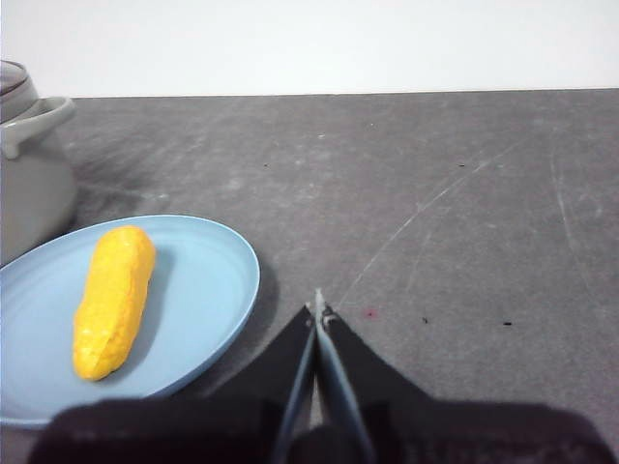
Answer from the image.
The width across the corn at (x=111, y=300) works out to 3.8 centimeters.
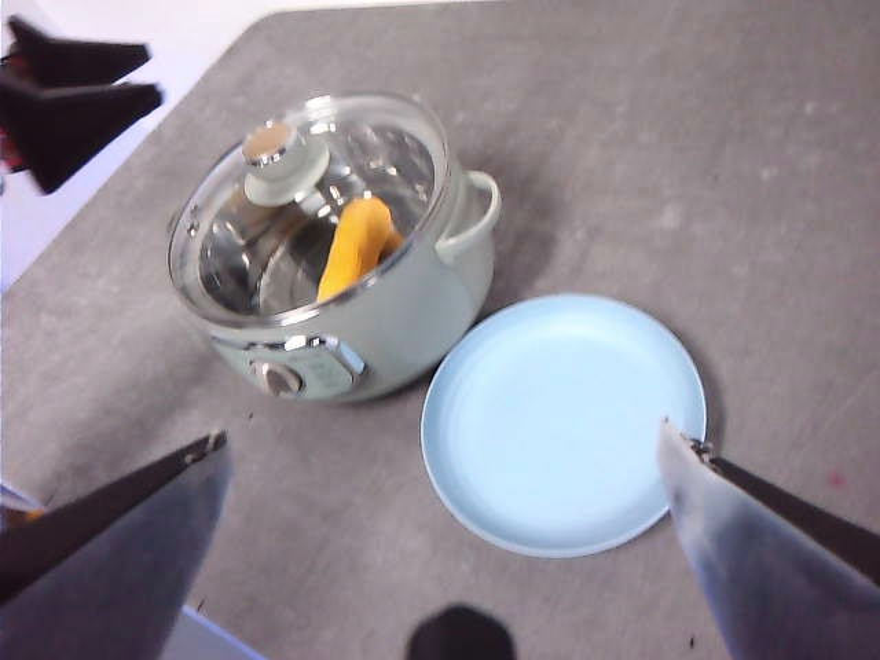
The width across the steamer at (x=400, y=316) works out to 22.9 centimeters.
